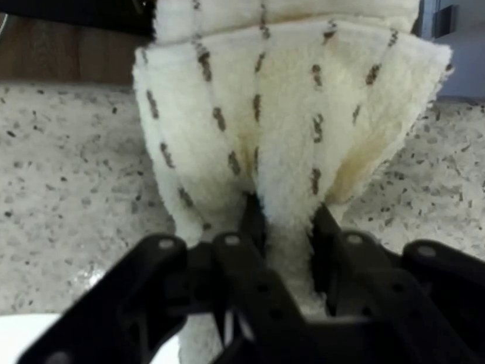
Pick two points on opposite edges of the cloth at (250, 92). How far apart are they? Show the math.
Real size ≈ 9.3 cm
Opposite edges: (153, 41), (387, 165)
Size in the image = sqrt((387 - 153)^2 + (165 - 41)^2) = 265 px
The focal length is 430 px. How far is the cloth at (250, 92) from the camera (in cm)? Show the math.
Distance = focal length * real size / size in the image = 430 * 9.3 / 265 = 15.1 cm
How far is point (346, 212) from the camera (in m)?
0.184
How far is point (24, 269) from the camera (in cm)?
17.9
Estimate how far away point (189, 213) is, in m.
0.157
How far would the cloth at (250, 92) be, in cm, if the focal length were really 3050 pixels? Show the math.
Distance = focal length * real size / size in the image = 3050 * 9.3 / 265 = 107.0 cm
